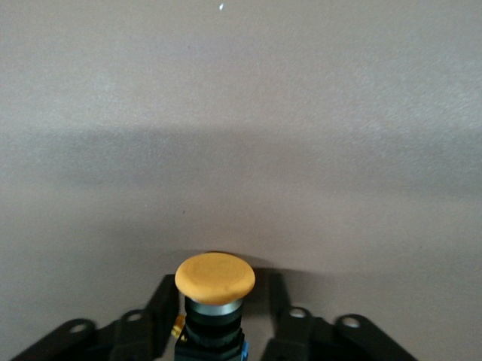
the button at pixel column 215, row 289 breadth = 4 cm.
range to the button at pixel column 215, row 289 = 13 cm.
